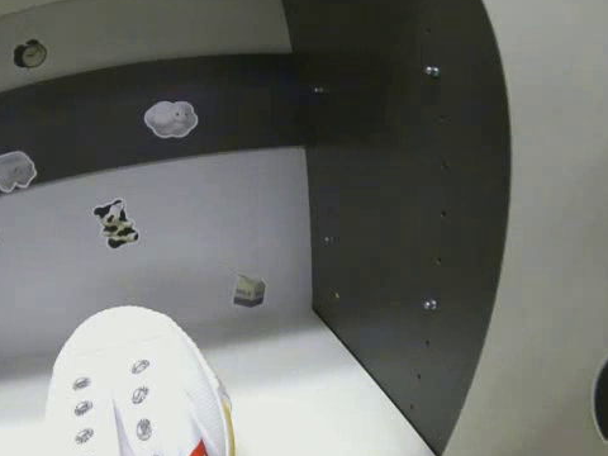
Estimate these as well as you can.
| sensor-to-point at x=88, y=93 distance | 55.4 centimetres |
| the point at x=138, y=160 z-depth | 61.2 centimetres |
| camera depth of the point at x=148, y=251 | 65.7 centimetres |
